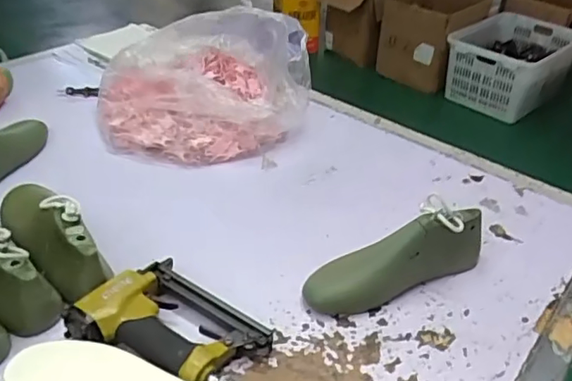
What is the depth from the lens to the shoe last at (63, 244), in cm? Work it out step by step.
Opposite edges: (17, 185), (97, 286)
Real size across the view ≈ 16.5 cm
Apparent size = sqrt((97 - 17)^2 + (286 - 185)^2) = 129 px
Focal length ≈ 550 px
Depth = focal length * real size / apparent size = 550 * 16.5 / 129 = 70.3 cm
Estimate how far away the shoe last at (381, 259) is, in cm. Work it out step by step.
Opposite edges: (304, 301), (481, 227)
Real size across the view ≈ 24.3 cm
Apparent size = sqrt((481 - 304)^2 + (301 - 227)^2) = 192 px
Depth = focal length * real size / apparent size = 550 * 24.3 / 192 = 69.6 cm
